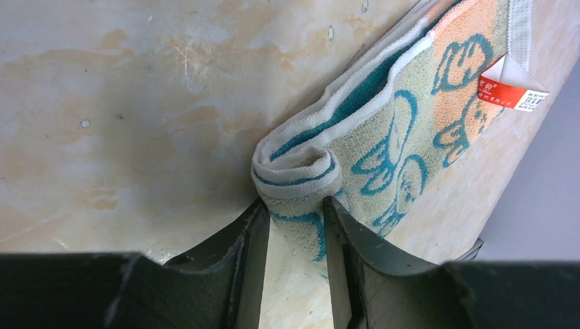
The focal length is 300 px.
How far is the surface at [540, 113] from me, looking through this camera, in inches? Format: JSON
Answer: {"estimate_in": 21}
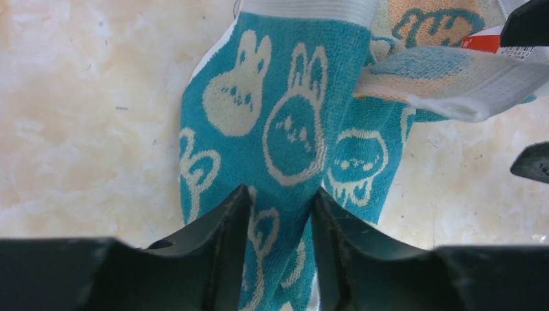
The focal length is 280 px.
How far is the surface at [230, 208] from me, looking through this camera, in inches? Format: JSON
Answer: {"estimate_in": 4}
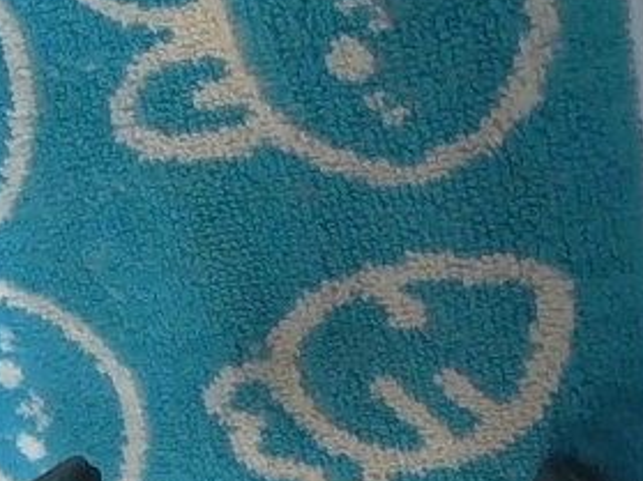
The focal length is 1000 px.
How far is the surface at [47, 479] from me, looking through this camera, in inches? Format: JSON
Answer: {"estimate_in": 5}
